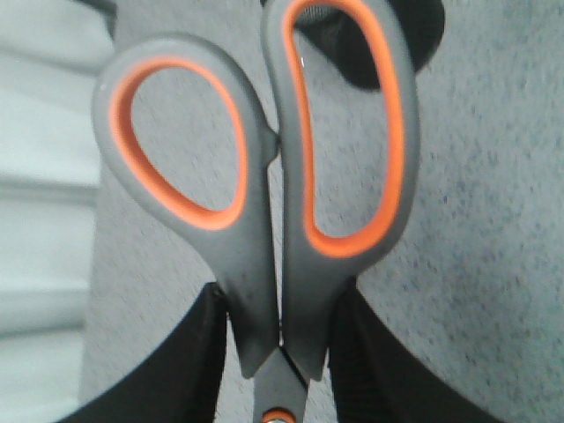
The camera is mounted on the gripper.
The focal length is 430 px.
Where along the depth axis is the scissors seen at (265,221), counting from the camera?
A) 0.18m
B) 0.11m
Answer: B) 0.11m
How far is the point at (540,187) to the scissors seen at (265,221)?
A) 0.20m
B) 0.41m
Answer: A) 0.20m
What's the camera depth reading for the point at (140,408)?
A) 0.02m
B) 0.04m
C) 0.03m
D) 0.06m
Answer: D) 0.06m
how far away is the point at (540,187) from the camera in this shot
A) 0.42m
B) 0.14m
C) 0.25m
D) 0.71m
Answer: C) 0.25m
What's the z-distance of the point at (217,391) from the camera?
A) 0.17m
B) 0.09m
Answer: B) 0.09m
